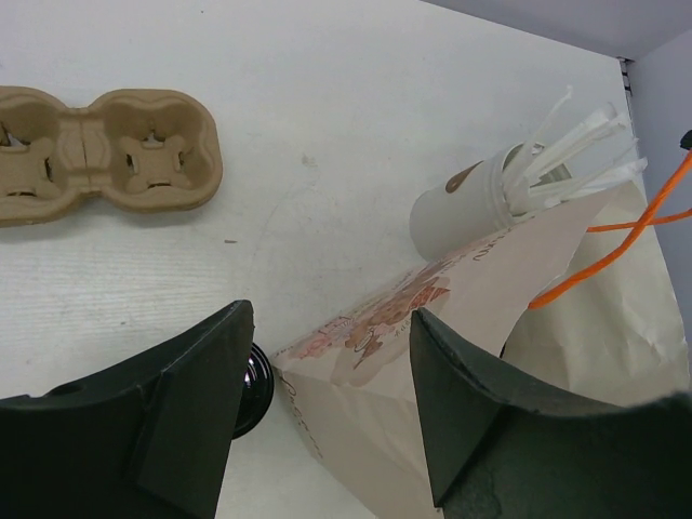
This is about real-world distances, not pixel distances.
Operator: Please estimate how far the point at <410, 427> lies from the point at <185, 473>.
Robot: The Euclidean distance from the point at <410, 427> to the point at <185, 473> measures 15.9 cm.
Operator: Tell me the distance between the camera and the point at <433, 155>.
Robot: From the viewpoint of this photo, the point at <433, 155> is 55.6 cm away.
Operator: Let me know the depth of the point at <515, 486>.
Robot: From the lens, the point at <515, 486> is about 6.1 cm away.
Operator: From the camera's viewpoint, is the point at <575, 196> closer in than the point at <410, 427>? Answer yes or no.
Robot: no
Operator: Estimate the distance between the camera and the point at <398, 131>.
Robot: The range from the camera to the point at <398, 131> is 54.0 cm.
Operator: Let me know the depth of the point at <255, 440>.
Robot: The depth of the point at <255, 440> is 40.7 cm.
